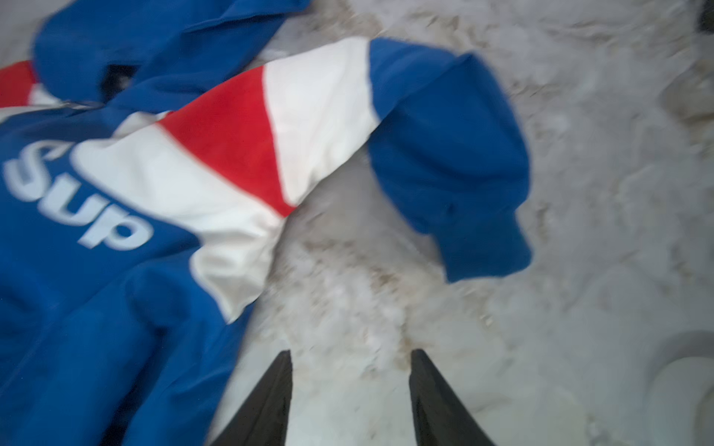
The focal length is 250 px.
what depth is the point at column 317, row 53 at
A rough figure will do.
18 cm
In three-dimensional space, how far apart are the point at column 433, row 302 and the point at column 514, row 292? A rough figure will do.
7 cm
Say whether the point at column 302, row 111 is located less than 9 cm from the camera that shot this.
No
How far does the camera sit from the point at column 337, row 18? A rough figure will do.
27 cm
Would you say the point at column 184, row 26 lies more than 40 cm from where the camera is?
No
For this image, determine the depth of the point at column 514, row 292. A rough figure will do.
20 cm
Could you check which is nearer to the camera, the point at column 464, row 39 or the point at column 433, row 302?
The point at column 433, row 302
